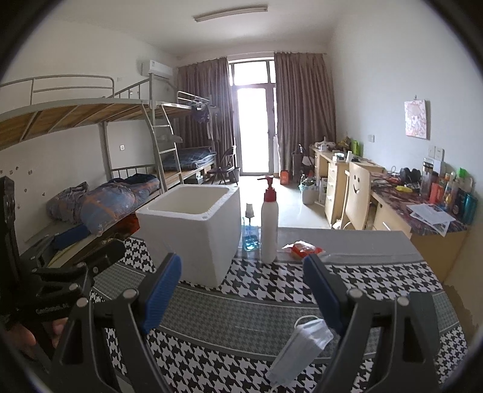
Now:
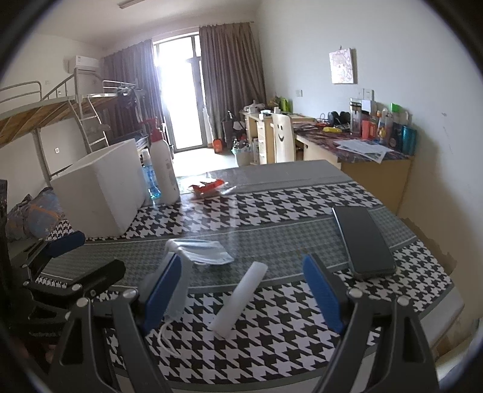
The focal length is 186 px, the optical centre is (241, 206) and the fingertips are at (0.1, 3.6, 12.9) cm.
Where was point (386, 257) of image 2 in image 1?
[436, 341]
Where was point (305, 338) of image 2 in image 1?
out of view
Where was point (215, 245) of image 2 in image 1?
[323, 324]
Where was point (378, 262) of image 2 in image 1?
[431, 347]
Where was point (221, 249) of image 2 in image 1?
[326, 328]
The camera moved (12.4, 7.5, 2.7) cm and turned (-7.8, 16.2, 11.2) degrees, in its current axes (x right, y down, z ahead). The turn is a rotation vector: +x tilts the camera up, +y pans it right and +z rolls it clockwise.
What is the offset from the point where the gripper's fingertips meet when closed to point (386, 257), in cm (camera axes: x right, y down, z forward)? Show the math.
Same point in image 1: (436, 341)
Lens distortion: too large to triangulate
Depth by eye: about 19.8 cm
Right of the camera: about 20.8 cm
Down from the camera: about 7.3 cm
From the fingertips = (right, down, depth) - fingertips = (20.8, 7.3, 19.8) - (0.1, 3.6, 12.9) = (20.7, 3.7, 6.9) cm
Would the fingertips close on that exact spot? no
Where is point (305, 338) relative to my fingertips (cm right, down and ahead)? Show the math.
Same point in image 1: out of view, so can't triangulate
Depth by eye: about 14.8 cm
Right of the camera: about 6.6 cm
Down from the camera: about 13.7 cm
From the fingertips = (right, down, depth) - fingertips = (6.6, 13.7, 14.8) - (0.1, 3.6, 12.9) = (6.5, 10.1, 1.9) cm
Would the fingertips close on that exact spot? no
